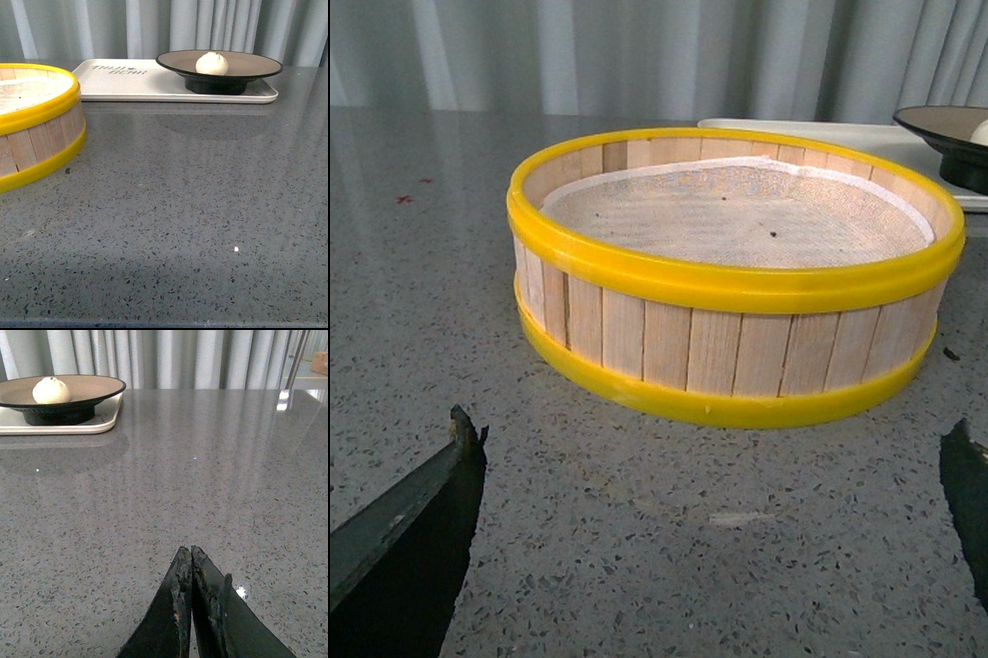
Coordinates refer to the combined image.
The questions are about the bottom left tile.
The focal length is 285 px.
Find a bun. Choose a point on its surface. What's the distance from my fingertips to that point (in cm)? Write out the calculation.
Where the fingertips would meet: at (182, 554), depth ≈ 10.0 cm
Bun: at (50, 391), depth ≈ 43.7 cm
Forward = object depth - fingertip depth = 43.7 - 10.0 = 33.7 cm
Right of the fingertips ≈ -17.7 cm
Down from the fingertips ≈ -17.6 cm
Straight-line distance = √(forward² + right² + down²) = √(33.7² + (-17.7)² + (-17.6)²) = 41.9 cm
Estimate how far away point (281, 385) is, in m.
0.71
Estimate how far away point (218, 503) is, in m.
0.26
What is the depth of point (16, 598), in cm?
17.1
